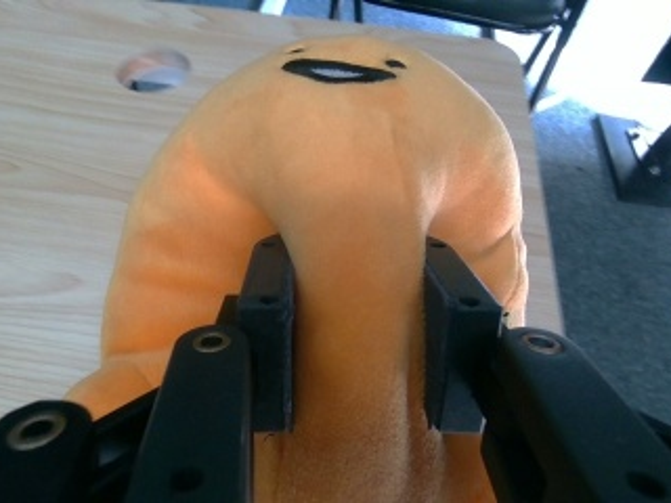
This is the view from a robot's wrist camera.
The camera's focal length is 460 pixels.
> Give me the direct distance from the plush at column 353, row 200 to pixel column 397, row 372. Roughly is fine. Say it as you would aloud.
three centimetres
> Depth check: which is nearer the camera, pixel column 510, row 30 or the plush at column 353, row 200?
the plush at column 353, row 200
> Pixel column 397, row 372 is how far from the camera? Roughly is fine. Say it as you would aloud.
nine centimetres
